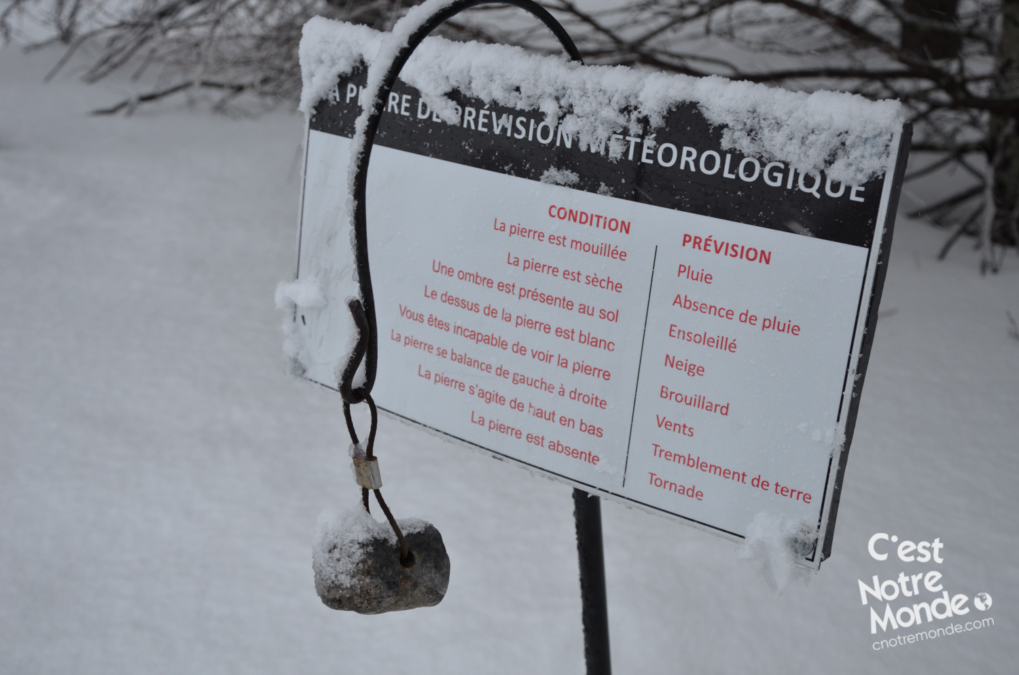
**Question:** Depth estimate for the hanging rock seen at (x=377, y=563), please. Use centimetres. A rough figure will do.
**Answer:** 92 centimeters.

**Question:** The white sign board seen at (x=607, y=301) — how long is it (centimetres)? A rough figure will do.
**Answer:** 50 centimeters.

